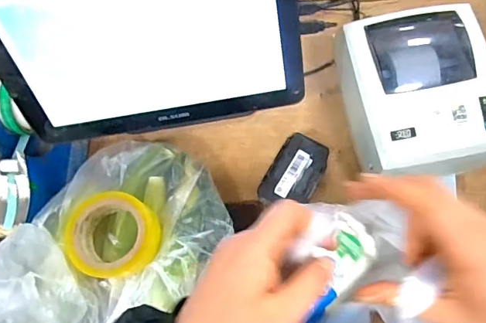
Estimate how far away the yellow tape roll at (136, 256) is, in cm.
59.1
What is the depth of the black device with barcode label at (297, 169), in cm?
69.3
